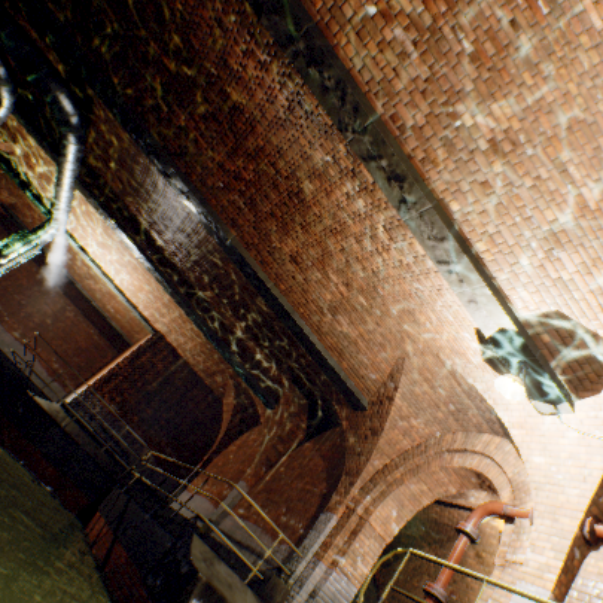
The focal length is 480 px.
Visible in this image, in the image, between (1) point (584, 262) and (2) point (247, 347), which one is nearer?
(1) point (584, 262)

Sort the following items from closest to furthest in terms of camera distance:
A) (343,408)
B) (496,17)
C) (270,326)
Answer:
(496,17) < (343,408) < (270,326)

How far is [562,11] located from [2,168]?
65.1ft

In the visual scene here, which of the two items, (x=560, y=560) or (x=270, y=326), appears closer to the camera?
(x=560, y=560)

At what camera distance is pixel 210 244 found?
11661 millimetres

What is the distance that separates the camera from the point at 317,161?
7.22m

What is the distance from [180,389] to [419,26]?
53.4 ft

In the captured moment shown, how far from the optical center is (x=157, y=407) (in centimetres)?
1827

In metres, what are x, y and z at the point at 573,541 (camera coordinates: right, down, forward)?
(3.47, 3.03, 5.82)

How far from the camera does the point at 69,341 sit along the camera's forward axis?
26549 mm

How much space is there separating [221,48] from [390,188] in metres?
3.51

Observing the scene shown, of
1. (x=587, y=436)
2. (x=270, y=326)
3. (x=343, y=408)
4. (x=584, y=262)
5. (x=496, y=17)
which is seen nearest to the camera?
(x=496, y=17)

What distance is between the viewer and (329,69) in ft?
17.9

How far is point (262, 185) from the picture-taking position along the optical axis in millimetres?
8698

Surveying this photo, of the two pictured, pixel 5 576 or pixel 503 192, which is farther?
pixel 5 576

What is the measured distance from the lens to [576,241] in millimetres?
5104

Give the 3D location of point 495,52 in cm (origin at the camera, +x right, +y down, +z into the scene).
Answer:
(195, -250, 449)

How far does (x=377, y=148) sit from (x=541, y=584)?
5735mm

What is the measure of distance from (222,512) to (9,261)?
10.7 metres

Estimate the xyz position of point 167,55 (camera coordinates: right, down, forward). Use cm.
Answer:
(-222, -417, 818)

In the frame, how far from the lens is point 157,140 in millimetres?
9561

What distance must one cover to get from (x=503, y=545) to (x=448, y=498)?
4.87 meters

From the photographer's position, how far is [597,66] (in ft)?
13.1
